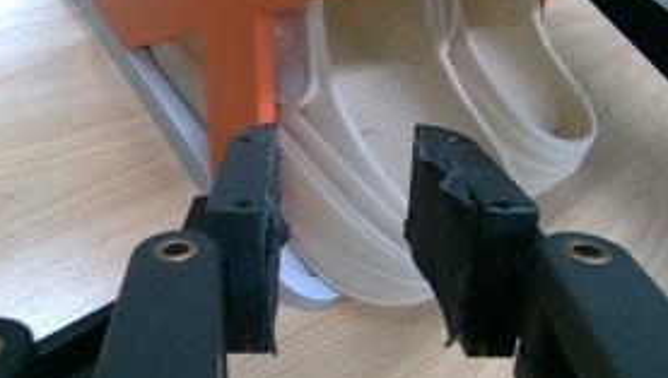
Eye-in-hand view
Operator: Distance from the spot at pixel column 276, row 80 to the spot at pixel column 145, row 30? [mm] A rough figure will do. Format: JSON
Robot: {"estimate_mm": 65}
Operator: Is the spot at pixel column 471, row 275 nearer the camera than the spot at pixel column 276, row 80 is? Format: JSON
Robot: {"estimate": true}
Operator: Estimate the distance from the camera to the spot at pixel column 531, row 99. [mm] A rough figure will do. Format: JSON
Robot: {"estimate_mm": 298}
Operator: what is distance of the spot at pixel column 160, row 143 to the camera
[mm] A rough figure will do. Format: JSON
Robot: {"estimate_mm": 220}
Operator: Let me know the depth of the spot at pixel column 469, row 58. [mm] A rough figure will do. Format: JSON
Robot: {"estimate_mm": 249}
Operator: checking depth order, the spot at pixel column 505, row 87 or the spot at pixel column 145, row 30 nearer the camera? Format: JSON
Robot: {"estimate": "spot at pixel column 145, row 30"}
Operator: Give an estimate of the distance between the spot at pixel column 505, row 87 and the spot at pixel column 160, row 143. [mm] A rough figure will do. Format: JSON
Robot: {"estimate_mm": 190}
